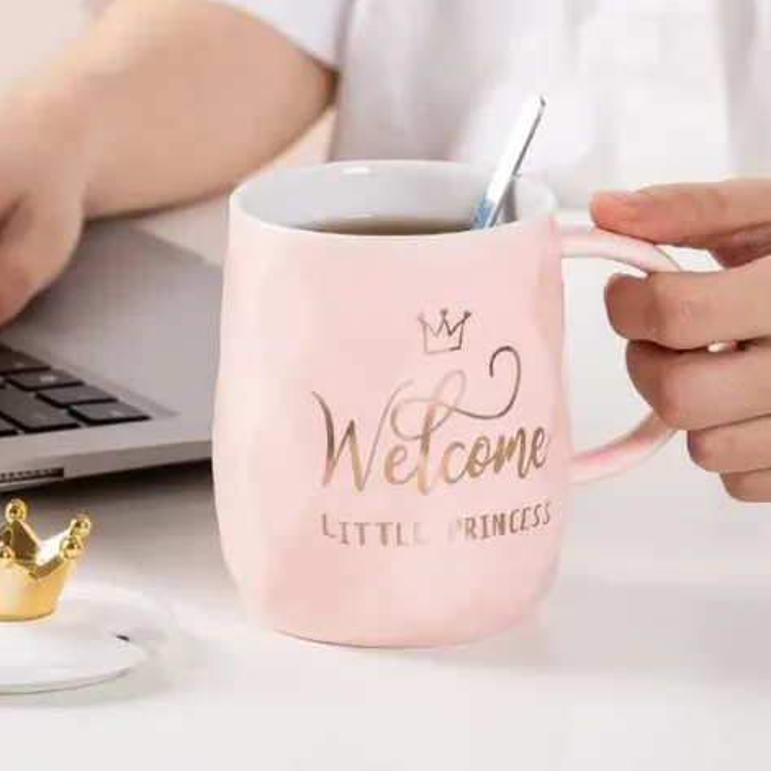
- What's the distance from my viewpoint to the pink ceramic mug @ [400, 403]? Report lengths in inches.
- about 29.7in
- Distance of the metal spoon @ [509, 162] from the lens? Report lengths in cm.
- about 78.8cm
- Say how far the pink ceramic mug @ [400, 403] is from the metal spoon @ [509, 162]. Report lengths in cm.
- about 7.6cm
